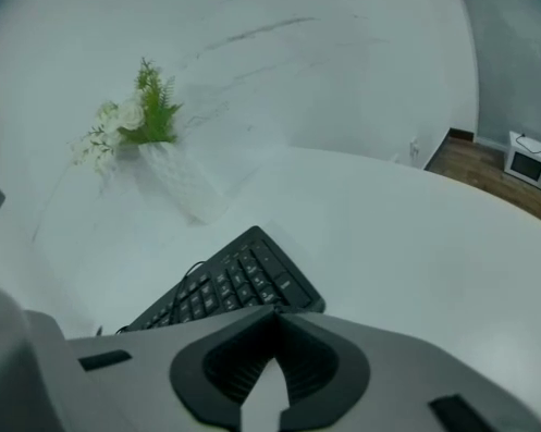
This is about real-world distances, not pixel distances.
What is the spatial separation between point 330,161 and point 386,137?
648 mm

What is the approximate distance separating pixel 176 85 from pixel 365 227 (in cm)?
46.1

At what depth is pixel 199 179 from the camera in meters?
0.33

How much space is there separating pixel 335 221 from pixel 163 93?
14.21 inches

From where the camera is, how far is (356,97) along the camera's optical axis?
0.51 meters

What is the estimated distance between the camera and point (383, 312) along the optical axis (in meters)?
0.11

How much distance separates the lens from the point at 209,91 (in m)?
0.33

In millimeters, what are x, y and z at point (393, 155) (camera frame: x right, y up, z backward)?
(669, 343, -750)

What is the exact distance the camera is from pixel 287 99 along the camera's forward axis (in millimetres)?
416

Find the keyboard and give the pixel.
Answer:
[225,285]

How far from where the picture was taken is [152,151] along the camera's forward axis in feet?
0.80

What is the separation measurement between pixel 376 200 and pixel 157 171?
13.95 inches

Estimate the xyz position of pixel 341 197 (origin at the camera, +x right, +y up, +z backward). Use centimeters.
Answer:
(10.4, 2.8, -23.0)

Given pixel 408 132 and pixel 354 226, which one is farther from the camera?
pixel 408 132

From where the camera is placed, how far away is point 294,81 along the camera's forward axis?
0.40m

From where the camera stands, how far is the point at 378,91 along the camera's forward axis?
1.775 ft

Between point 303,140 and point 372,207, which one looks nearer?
point 372,207

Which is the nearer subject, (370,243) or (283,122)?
(370,243)
